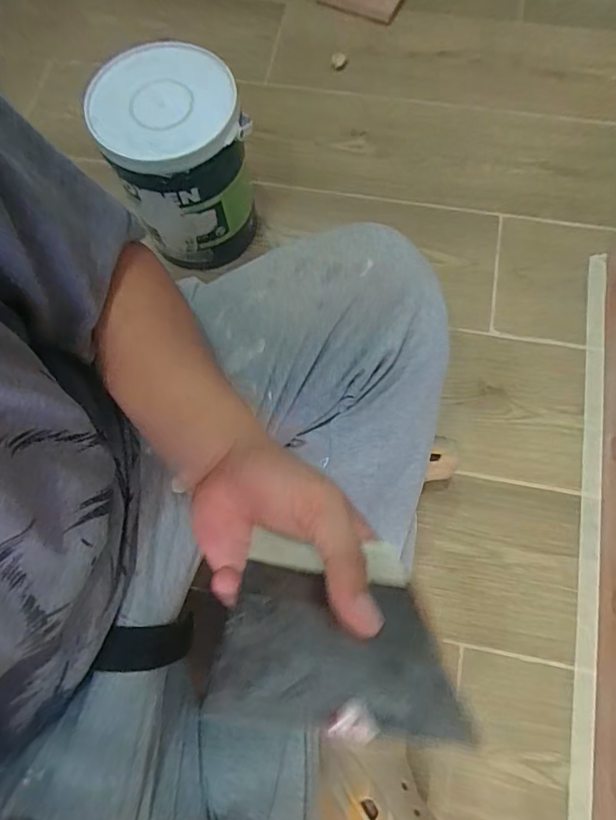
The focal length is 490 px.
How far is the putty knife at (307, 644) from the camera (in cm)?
22.4
